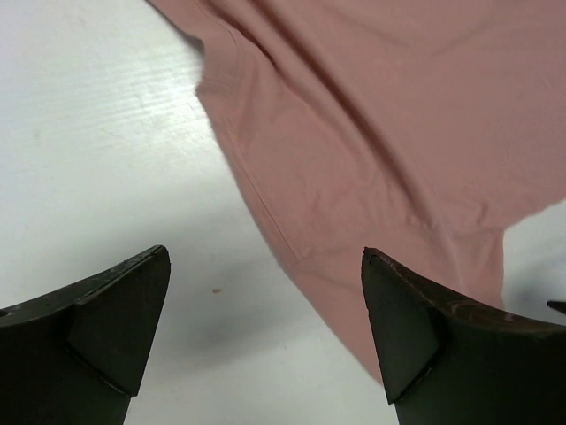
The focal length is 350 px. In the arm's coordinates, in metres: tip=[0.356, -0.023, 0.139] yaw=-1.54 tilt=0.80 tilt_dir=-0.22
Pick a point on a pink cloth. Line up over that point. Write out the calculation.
Pink cloth: pixel (393, 126)
Where the gripper would land: (231, 218)
Offset right in the picture ~ 0.136 m
Offset up in the picture ~ 0.074 m
Picture right, in the arm's axes = (cos(yaw), sin(yaw)) = (cos(-1.54), sin(-1.54)) = (0.031, -1.000)
Picture up, in the arm's axes = (-sin(yaw), cos(yaw)) = (1.000, 0.031)
Move = offset right * picture right + offset up * picture up = 0.136 * (0.031, -1.000) + 0.074 * (1.000, 0.031) = (0.078, -0.134) m
Target = tip + move = (0.356, -0.023) + (0.078, -0.134) = (0.434, -0.157) m
Distance to move = sqrt(0.078**2 + (-0.134)**2) = 0.155 m
Lined up to begin with (within 0.02 m)? 0.155 >= 0.02, so no
